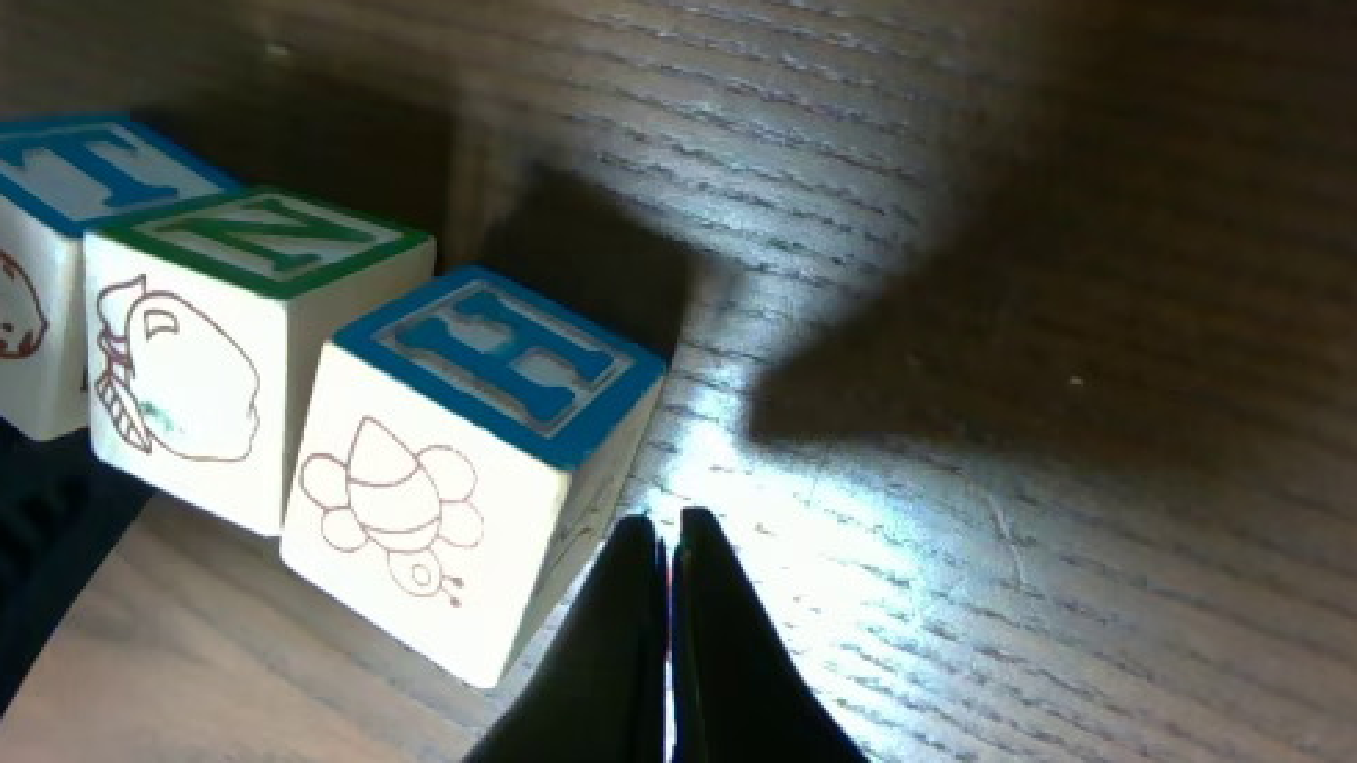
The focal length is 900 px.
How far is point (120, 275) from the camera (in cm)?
9.8
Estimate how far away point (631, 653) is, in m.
0.065
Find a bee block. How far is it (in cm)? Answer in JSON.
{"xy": [485, 399], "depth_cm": 9.0}
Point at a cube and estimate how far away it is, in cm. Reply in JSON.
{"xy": [228, 277], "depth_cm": 9.4}
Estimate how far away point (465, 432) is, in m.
0.086
